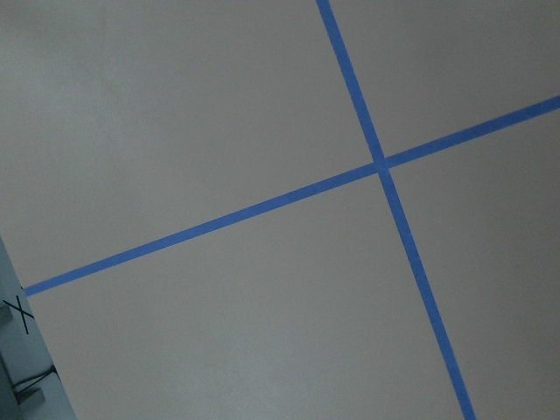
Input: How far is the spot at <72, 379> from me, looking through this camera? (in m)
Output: 0.433
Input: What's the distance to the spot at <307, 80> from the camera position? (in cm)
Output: 35.1
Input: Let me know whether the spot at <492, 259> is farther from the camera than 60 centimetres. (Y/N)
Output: N
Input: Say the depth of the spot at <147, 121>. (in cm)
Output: 38.0
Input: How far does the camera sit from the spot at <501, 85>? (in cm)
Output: 32.7
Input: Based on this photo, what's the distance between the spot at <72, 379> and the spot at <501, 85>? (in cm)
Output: 50.0
